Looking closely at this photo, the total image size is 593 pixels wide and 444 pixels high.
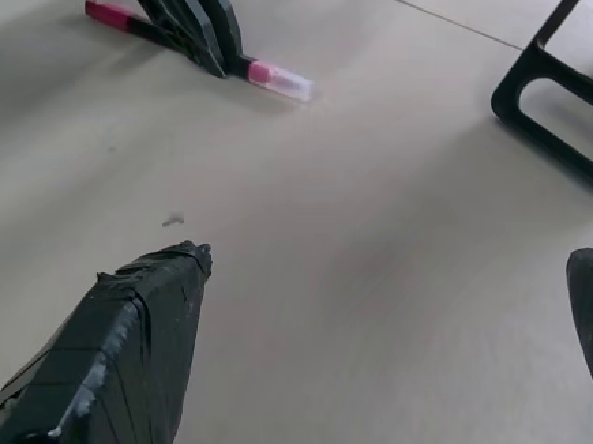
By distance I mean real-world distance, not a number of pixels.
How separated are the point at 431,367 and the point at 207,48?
181mm

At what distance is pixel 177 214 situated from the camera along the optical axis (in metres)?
0.21

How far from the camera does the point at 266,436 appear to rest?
162 millimetres

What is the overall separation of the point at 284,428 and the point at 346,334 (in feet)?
0.12

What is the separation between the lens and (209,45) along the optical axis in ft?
0.86

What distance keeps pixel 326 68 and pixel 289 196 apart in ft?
0.29

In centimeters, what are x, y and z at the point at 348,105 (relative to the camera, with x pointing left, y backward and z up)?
(-2.5, -25.5, 5.5)

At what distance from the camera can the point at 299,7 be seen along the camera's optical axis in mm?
312

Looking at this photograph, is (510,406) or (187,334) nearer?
(187,334)

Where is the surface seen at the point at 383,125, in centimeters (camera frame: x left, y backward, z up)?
(-4.0, -24.6, 4.4)

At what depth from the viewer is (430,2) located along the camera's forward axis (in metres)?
0.31

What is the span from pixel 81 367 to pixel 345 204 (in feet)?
0.53

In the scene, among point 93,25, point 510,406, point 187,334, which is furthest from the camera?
point 93,25

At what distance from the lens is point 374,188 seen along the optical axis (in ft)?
0.73

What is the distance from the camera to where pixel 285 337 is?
18.2 cm

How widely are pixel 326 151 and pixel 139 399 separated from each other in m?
0.18

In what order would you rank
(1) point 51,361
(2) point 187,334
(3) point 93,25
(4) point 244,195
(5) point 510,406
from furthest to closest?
1. (3) point 93,25
2. (4) point 244,195
3. (5) point 510,406
4. (2) point 187,334
5. (1) point 51,361

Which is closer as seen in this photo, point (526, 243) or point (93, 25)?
point (526, 243)

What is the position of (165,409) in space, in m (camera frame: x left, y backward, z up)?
(0.019, -0.080, -0.027)

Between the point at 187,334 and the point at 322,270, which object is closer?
the point at 187,334

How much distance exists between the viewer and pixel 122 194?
22.2 centimetres

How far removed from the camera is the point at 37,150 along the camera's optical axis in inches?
9.34

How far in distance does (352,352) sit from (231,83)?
0.15 m
